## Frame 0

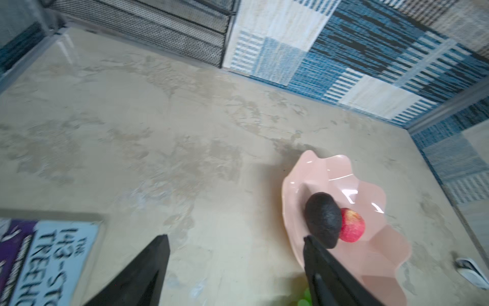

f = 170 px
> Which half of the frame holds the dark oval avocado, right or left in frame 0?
right
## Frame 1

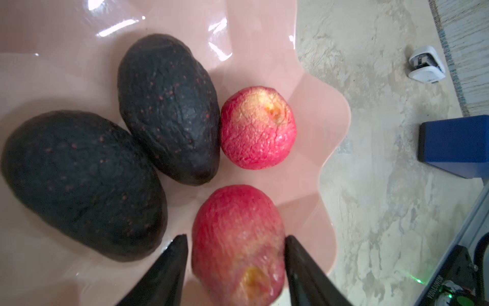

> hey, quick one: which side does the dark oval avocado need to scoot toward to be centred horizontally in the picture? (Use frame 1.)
right
